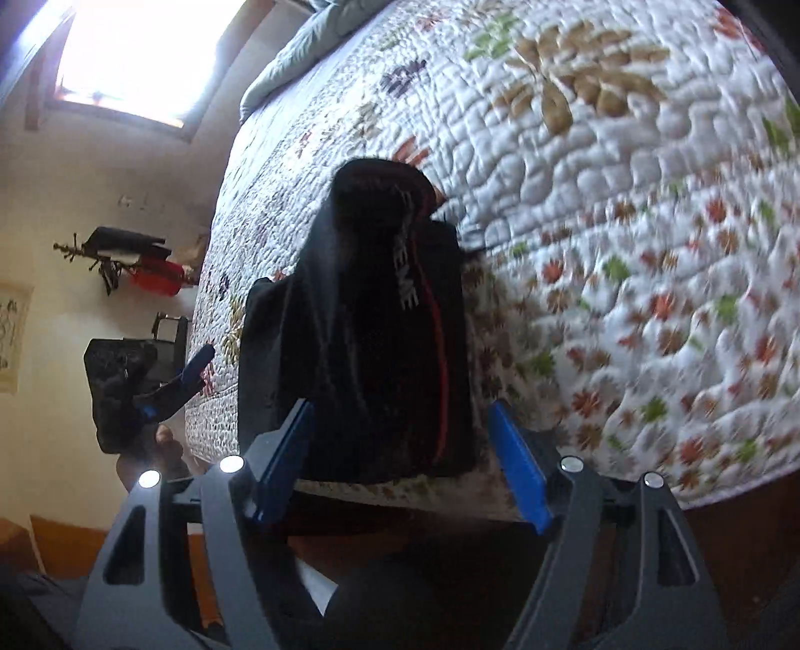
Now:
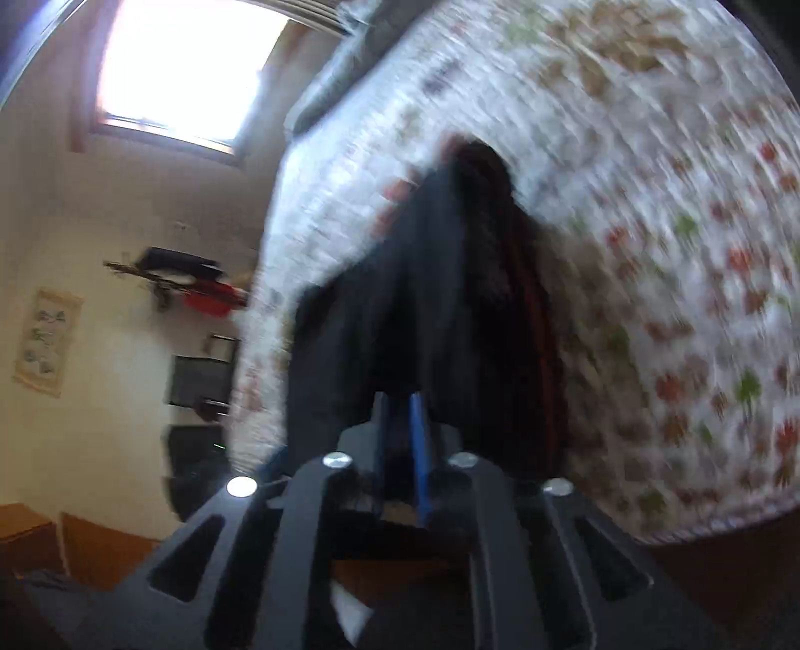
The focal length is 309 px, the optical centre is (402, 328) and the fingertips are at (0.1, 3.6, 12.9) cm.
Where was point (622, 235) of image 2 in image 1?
[557, 269]
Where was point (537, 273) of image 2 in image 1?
[465, 292]
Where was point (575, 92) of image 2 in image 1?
[533, 118]
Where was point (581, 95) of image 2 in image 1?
[538, 122]
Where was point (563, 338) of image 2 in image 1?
[496, 353]
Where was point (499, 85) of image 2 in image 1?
[458, 96]
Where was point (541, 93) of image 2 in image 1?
[499, 112]
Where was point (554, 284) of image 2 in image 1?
[489, 304]
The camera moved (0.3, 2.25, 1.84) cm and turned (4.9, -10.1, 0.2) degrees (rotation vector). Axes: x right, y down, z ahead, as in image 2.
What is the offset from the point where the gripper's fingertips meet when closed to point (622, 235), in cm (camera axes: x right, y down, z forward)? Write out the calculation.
Same point in image 1: (557, 269)
Lens distortion: too large to triangulate
Estimated depth: about 11.0 cm
Right of the camera: about 10.1 cm
Down from the camera: about -4.3 cm
From the fingertips = (right, down, depth) - fingertips = (10.1, -4.3, 11.0) - (0.1, 3.6, 12.9) = (10.0, -7.9, -1.9) cm
Would closing now pinch that exact spot? no
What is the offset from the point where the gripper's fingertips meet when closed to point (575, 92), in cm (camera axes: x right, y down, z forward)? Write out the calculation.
Same point in image 1: (533, 118)
Lens distortion: too large to triangulate
Estimated depth: about 12.2 cm
Right of the camera: about 10.5 cm
Down from the camera: about -14.3 cm
From the fingertips = (right, down, depth) - fingertips = (10.5, -14.3, 12.2) - (0.1, 3.6, 12.9) = (10.4, -17.9, -0.7) cm
Would closing now pinch that exact spot? no
